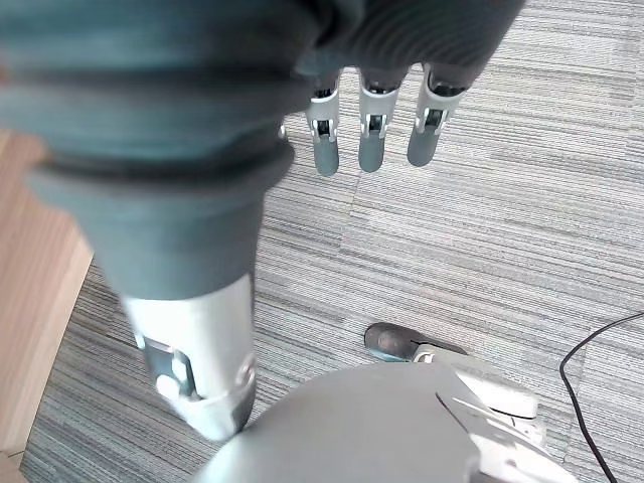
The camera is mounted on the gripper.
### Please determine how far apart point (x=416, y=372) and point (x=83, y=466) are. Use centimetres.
78.6 cm

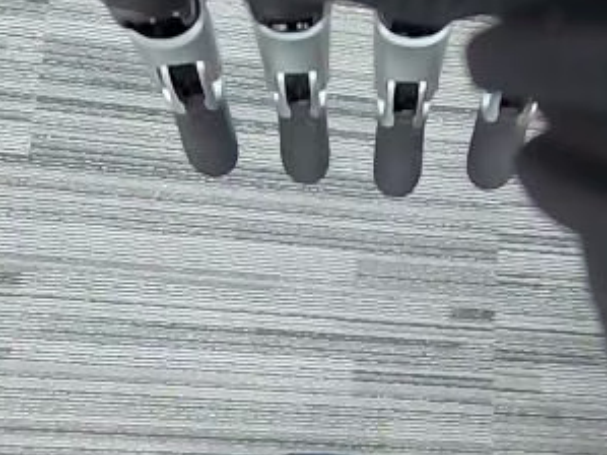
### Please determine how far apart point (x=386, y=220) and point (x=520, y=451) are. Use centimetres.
25.4 cm

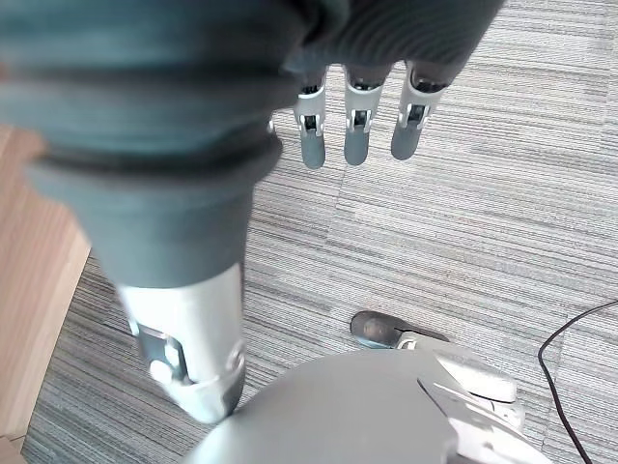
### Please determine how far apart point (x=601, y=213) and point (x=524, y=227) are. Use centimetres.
11.8 cm

